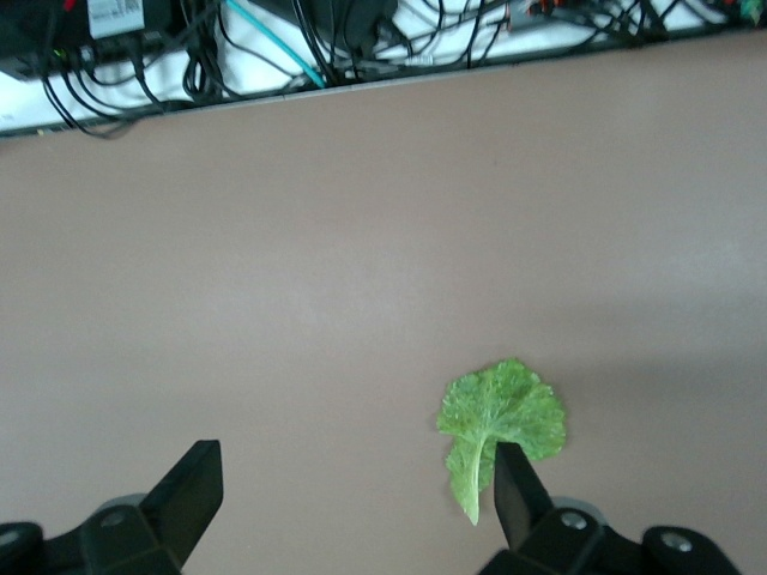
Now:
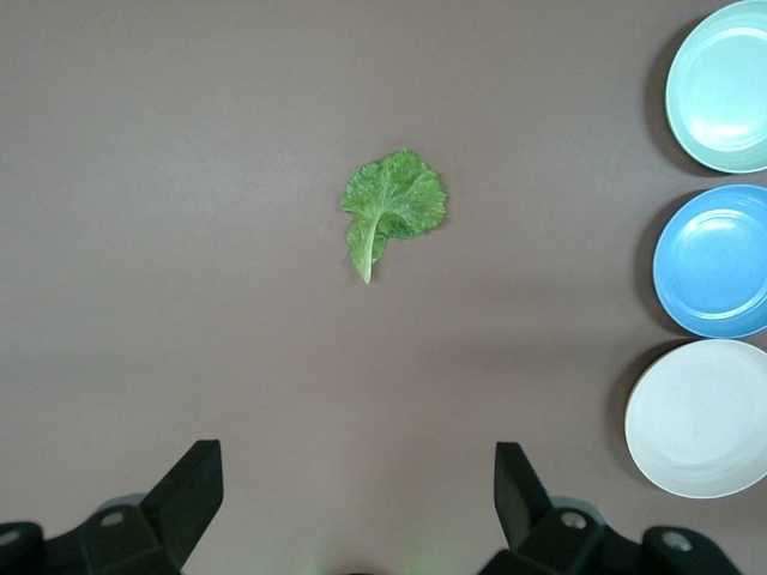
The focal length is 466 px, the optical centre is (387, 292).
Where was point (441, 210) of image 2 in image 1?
[561, 432]
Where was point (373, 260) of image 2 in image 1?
[479, 492]
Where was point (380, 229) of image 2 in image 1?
[485, 454]
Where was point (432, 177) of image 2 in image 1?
[547, 393]
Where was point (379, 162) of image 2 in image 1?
[479, 372]
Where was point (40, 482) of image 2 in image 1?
out of view
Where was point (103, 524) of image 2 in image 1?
on the gripper
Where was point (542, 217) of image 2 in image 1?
[694, 435]
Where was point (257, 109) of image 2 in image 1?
[340, 319]
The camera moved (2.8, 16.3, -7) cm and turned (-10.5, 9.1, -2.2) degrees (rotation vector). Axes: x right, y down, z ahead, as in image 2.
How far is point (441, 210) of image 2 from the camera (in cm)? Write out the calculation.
In image 1: (561, 432)
Lens distortion: small
With the camera's turn undone = (561, 432) rotated by (10.5, -9.1, 2.2) degrees = (472, 343)
Disparity in y = 343 - 210 = 133 px
Pixels from centre = 343 - 292 = 51 px
Depth = (focal length · move down - pixels from centre · move ahead) / disparity = (466 · 16.3 - 51 · (-7)) / 133 = (7595.8 - (-357)) / 133 = 7952.8 / 133 = 59.8 cm
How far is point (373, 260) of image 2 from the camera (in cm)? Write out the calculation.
In image 1: (479, 492)
Lens distortion: small
With the camera's turn undone = (479, 492) rotated by (10.5, -9.1, 2.2) degrees = (395, 396)
Disparity in y = 396 - 260 = 136 px
Pixels from centre = 396 - 292 = 104 px
Depth = (focal length · move down - pixels from centre · move ahead) / disparity = (466 · 16.3 - 104 · (-7)) / 136 = (7595.8 - (-728)) / 136 = 8323.8 / 136 = 61.2 cm
